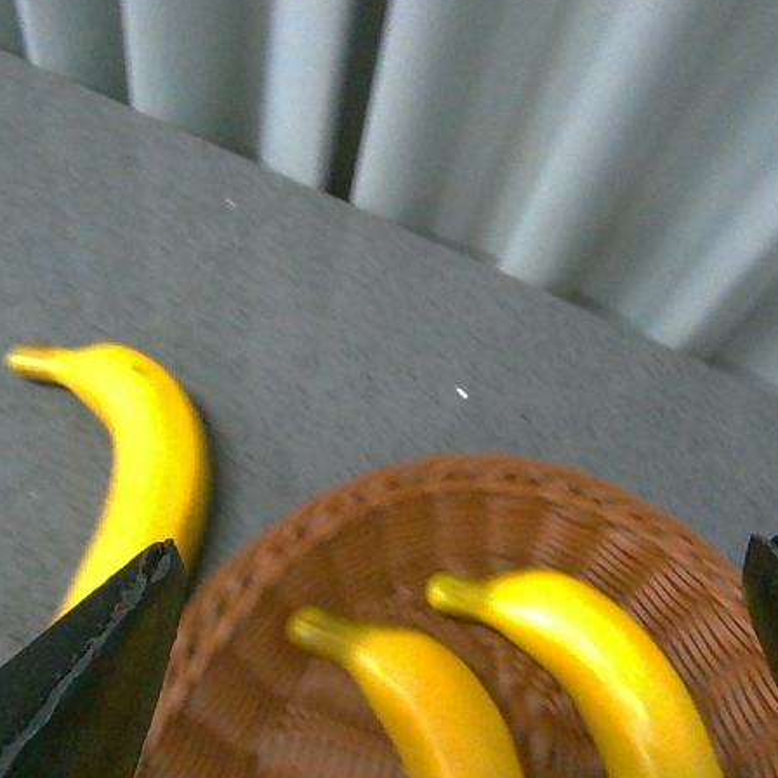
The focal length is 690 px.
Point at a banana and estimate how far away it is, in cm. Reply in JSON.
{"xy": [448, 731], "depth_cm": 23.8}
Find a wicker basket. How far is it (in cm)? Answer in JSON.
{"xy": [259, 723], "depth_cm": 26.2}
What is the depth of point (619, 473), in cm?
38.1
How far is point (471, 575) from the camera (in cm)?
31.1
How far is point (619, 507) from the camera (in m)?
0.288
